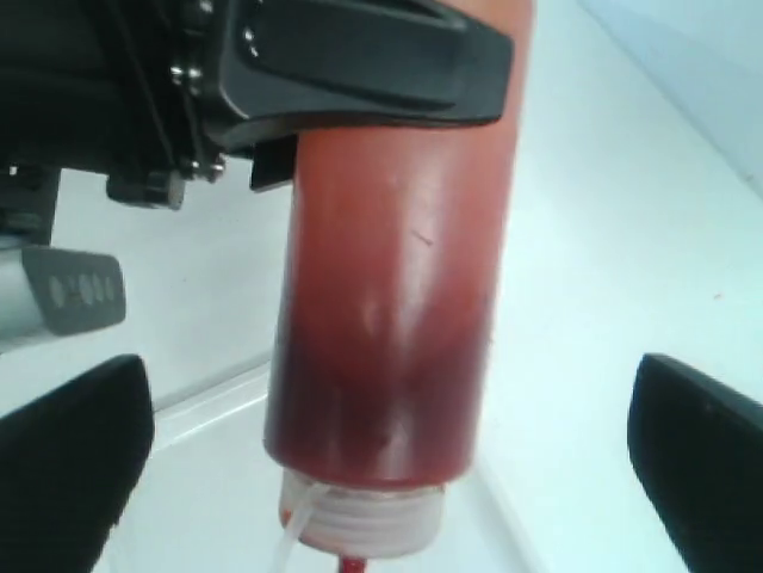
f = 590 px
sideways and up-down end effector shift to the bottle near (396, 239) - right 0.2cm and up 3.7cm
